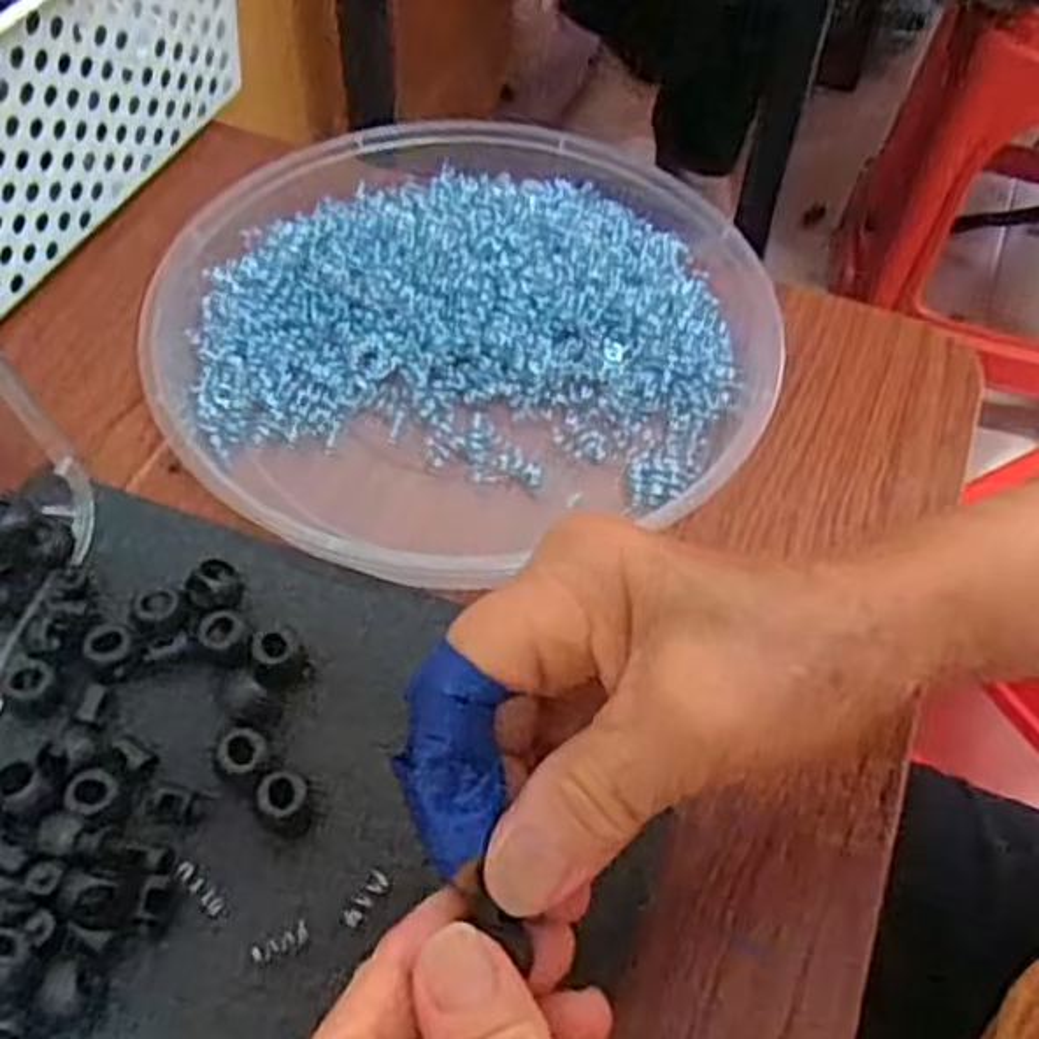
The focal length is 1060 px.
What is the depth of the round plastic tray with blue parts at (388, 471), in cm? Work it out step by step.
Edges: (136, 356), (784, 356)
True size ≈ 25.5 cm
Size in the image = 784 − 136 = 648 px
Distance from the camera = focal length × true size ÷ size in the image = 1060 × 25.5 ÷ 648 = 41.7 cm
